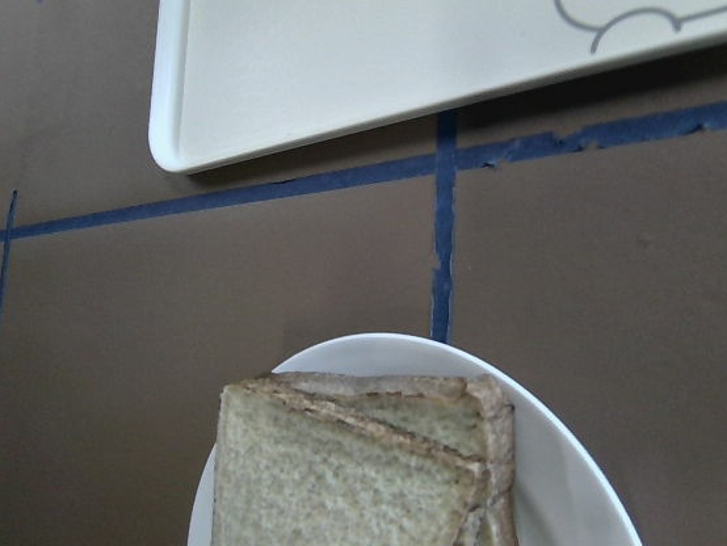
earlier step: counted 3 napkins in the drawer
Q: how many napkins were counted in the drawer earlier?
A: 3 napkins were counted in the drawer.
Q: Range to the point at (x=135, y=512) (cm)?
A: 35.3
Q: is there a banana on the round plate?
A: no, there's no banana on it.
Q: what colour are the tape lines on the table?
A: dark blue
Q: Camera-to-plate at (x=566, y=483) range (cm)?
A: 19.3
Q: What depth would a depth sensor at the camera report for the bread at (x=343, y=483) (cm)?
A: 19.8
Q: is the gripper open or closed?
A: can't tell, the gripper isn't in view
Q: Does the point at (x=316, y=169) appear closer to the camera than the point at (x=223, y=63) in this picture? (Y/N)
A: Y
